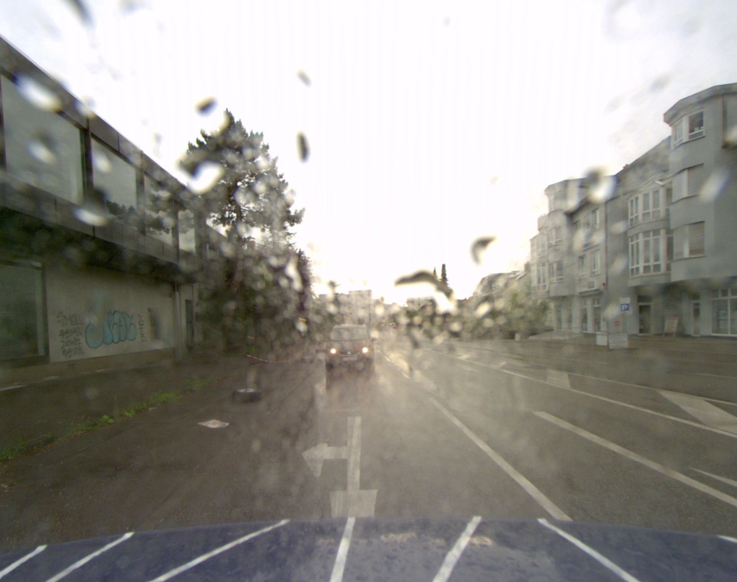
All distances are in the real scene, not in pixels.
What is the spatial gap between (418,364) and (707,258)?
15297 mm

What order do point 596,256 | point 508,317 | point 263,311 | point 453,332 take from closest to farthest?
1. point 263,311
2. point 596,256
3. point 508,317
4. point 453,332

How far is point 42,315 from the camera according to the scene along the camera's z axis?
9.43 m

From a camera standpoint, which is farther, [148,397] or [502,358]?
[502,358]

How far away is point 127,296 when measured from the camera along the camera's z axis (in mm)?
13348

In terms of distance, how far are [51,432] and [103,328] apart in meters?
7.62

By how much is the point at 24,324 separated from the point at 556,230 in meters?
33.1

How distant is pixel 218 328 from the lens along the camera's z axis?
1933 centimetres

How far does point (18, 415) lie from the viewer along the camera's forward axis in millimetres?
6213

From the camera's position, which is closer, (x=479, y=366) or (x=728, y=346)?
(x=479, y=366)

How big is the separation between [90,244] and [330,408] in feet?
26.2

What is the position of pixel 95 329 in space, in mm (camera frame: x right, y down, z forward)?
(-8741, 1249, 11472)

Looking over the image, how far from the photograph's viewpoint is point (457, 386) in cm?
980

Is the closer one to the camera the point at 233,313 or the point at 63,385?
the point at 63,385

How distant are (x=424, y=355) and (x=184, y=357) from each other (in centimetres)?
1240

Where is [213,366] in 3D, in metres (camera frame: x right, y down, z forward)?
(-6.43, 3.14, 14.86)

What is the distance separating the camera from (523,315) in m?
39.6

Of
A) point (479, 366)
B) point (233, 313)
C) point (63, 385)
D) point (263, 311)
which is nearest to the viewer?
point (63, 385)

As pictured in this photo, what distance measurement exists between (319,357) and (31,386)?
12954mm

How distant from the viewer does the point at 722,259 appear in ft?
61.3

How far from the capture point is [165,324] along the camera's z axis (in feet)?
52.0

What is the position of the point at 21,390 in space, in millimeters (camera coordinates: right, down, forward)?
(-8425, 2414, 8452)

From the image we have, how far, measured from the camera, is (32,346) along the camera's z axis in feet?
34.4
